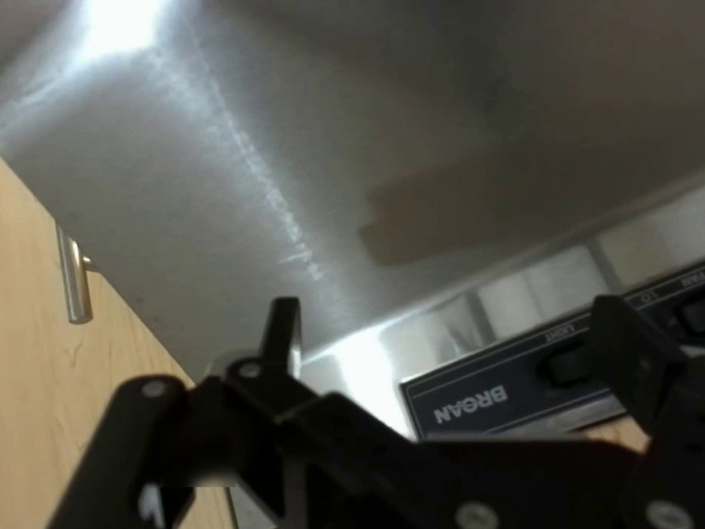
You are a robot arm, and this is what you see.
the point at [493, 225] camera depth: 197 mm
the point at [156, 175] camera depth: 157 mm
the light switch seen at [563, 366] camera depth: 198 mm
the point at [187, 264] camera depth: 187 mm
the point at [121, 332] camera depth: 302 mm
